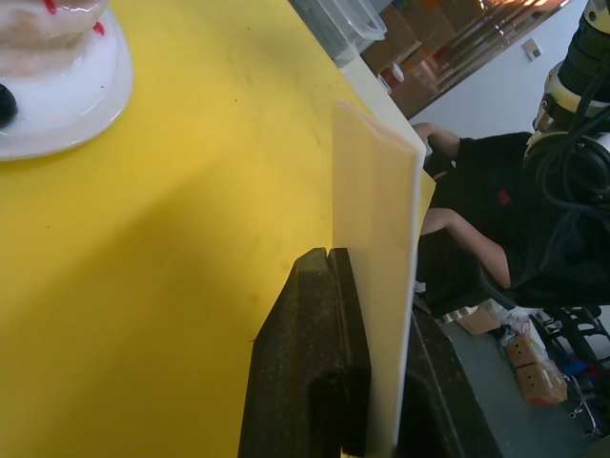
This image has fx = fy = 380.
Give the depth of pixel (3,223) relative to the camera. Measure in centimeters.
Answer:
approx. 9.5 centimeters
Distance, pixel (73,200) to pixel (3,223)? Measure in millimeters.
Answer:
approx. 19 millimeters
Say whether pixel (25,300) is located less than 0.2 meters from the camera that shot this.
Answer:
yes
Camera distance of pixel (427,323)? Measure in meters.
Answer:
approx. 0.066 meters
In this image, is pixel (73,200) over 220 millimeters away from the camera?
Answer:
no
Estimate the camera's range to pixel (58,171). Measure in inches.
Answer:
approx. 4.4 inches
